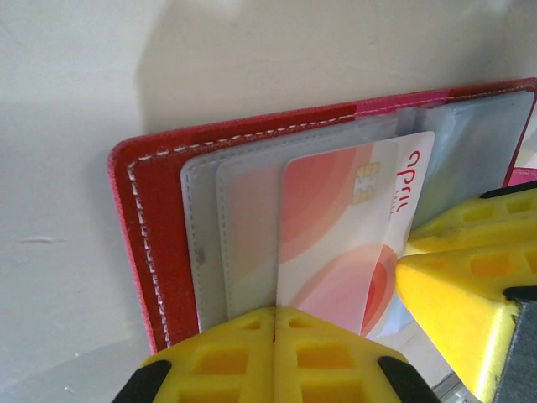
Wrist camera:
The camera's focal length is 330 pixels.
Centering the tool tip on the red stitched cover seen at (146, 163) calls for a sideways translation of 2.4 cm left.
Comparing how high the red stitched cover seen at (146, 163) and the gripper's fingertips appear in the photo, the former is higher.
